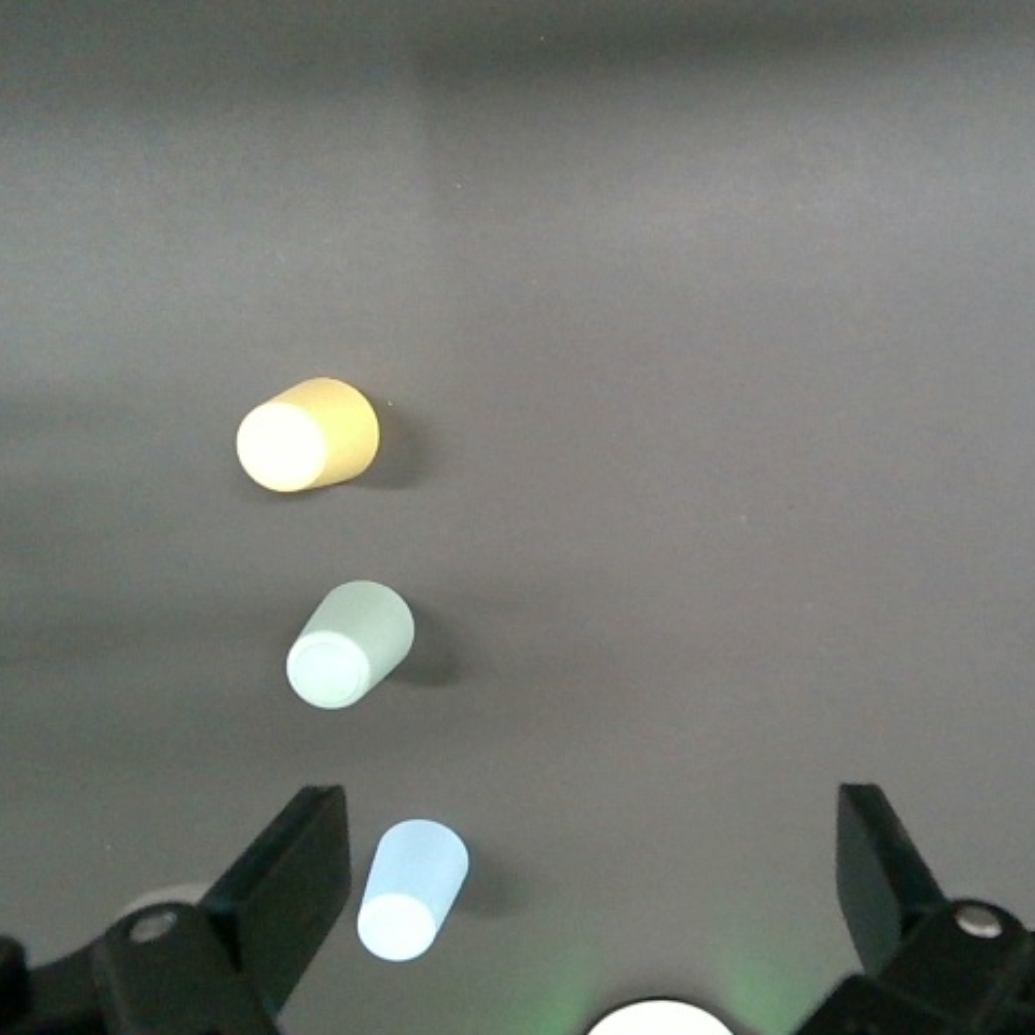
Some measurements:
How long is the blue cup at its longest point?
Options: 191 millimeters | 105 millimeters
105 millimeters
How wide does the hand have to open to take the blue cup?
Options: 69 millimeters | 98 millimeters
69 millimeters
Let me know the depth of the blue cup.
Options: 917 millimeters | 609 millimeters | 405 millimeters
609 millimeters
